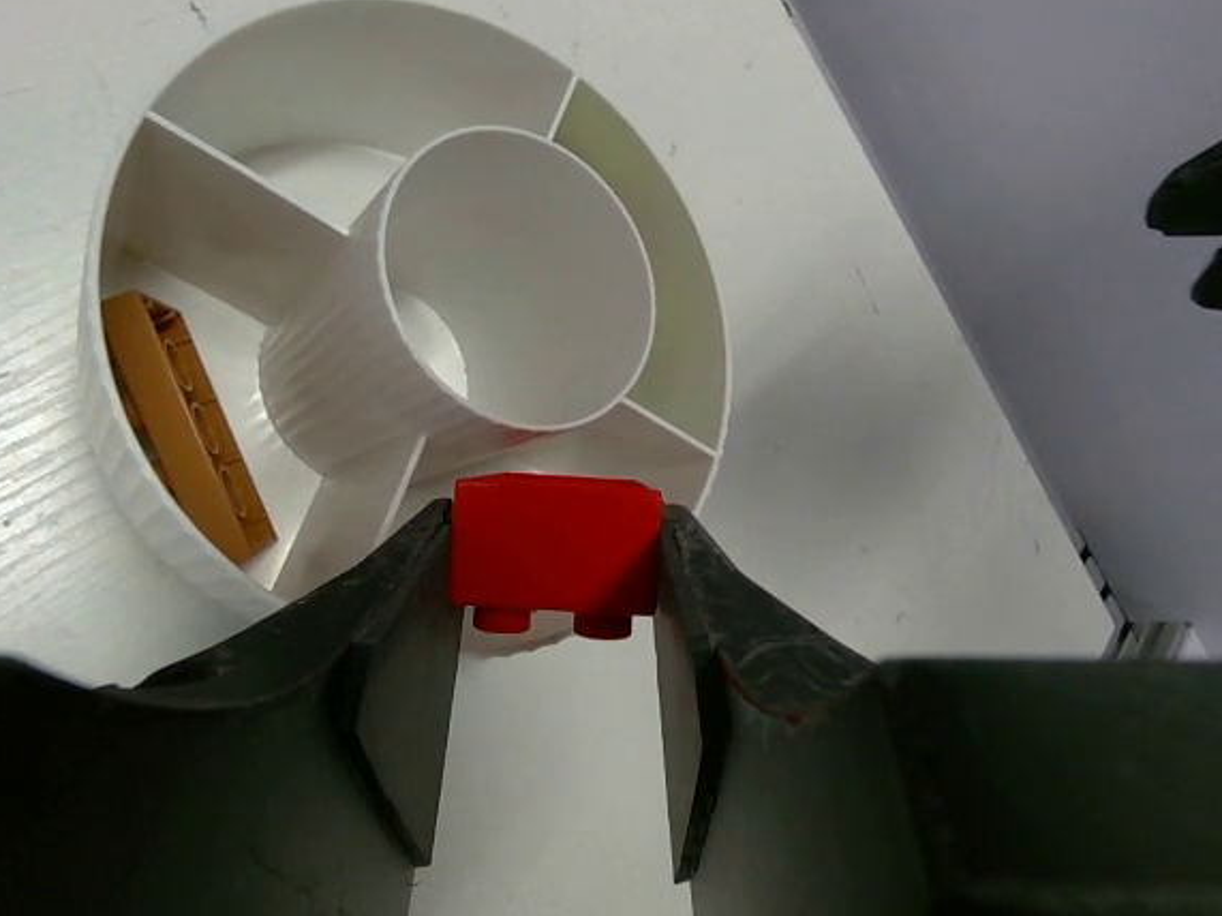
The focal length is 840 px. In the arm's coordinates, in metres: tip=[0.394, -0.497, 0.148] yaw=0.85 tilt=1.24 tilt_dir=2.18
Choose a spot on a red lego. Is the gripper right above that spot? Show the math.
Red lego: pixel (557, 544)
Going straight down, the gripper lands at: (559, 522)
Offset right in the image ≈ -0.010 m
Offset up in the image ≈ -0.007 m
Image right, in the arm's axes = (cos(yaw), sin(yaw)) = (cos(0.85), sin(0.85)) = (0.660, 0.751)
Image up, in the arm's axes = (-sin(yaw), cos(yaw)) = (-0.751, 0.660)
Move = offset right * image right + offset up * image up = -0.010 * (0.660, 0.751) + (-0.007) * (-0.751, 0.660) = (-0.001, -0.012) m
Goal = tip + move = (0.394, -0.497) + (-0.001, -0.012) = (0.393, -0.509) m
Length of the move = sqrt((-0.001)^2 + (-0.012)^2) = 0.012 m
Lined up (within 0.02 m)? 0.012 < 0.02, so yes
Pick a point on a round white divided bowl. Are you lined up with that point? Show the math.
Round white divided bowl: pixel (307, 24)
Going straight down, the gripper lands at: (559, 522)
Offset right in the image ≈ -0.046 m
Offset up in the image ≈ 0.109 m
Image right, in the arm's axes = (cos(yaw), sin(yaw)) = (cos(0.85), sin(0.85)) = (0.660, 0.751)
Image up, in the arm's axes = (-sin(yaw), cos(yaw)) = (-0.751, 0.660)
Move = offset right * image right + offset up * image up = -0.046 * (0.660, 0.751) + 0.109 * (-0.751, 0.660) = (-0.112, 0.037) m
Goal = tip + move = (0.394, -0.497) + (-0.112, 0.037) = (0.282, -0.460) m
Length of the move = sqrt((-0.112)^2 + 0.037^2) = 0.118 m
Lined up (within 0.02 m)? 0.118 >= 0.02, so no
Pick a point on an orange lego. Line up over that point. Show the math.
Orange lego: pixel (189, 420)
Going straight down, the gripper lands at: (559, 522)
Offset right in the image ≈ -0.054 m
Offset up in the image ≈ 0.025 m
Image right, in the arm's axes = (cos(yaw), sin(yaw)) = (cos(0.85), sin(0.85)) = (0.660, 0.751)
Image up, in the arm's axes = (-sin(yaw), cos(yaw)) = (-0.751, 0.660)
Move = offset right * image right + offset up * image up = -0.054 * (0.660, 0.751) + 0.025 * (-0.751, 0.660) = (-0.054, -0.024) m
Goal = tip + move = (0.394, -0.497) + (-0.054, -0.024) = (0.340, -0.521) m
Length of the move = sqrt((-0.054)^2 + (-0.024)^2) = 0.059 m
Lined up to begin with (within 0.02 m)? 0.059 >= 0.02, so no
